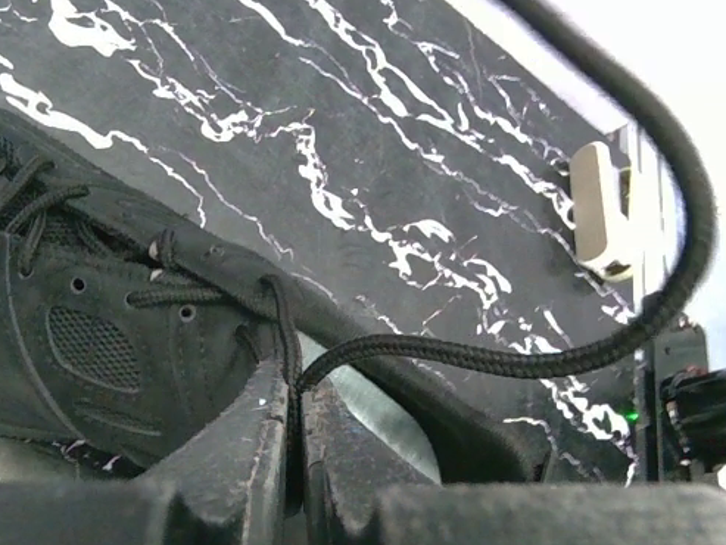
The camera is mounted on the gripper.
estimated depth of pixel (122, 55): 11.9 inches
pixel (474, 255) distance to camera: 16.0 inches
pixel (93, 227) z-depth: 6.9 inches
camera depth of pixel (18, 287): 6.4 inches
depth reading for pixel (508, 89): 20.1 inches
